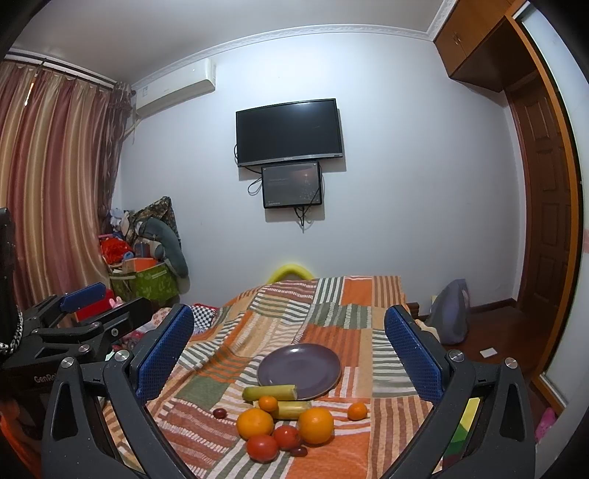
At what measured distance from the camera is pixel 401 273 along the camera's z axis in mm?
1497

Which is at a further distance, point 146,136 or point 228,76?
point 146,136

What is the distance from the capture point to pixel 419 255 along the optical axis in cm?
145.3

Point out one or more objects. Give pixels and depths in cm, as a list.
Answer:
- purple plate [299, 370]: 47.3 cm
- striped patchwork blanket [331, 324]: 66.2 cm

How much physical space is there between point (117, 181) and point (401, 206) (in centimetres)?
257.0

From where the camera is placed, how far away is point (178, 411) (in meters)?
0.323

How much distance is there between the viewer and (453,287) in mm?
1250

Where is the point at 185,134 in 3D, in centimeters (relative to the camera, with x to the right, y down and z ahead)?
(-85.7, -92.0, 161.5)

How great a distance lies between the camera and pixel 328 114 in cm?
134.8

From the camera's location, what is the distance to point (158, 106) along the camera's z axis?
158.7cm

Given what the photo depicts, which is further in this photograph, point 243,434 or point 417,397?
point 417,397

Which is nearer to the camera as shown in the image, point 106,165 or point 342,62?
point 342,62

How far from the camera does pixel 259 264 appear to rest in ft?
5.468

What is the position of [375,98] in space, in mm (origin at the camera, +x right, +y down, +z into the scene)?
(642, -1068, 1324)

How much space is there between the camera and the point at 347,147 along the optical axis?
1428 mm

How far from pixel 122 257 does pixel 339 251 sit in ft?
5.452

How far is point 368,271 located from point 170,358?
5.212ft

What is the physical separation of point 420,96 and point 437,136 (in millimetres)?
342
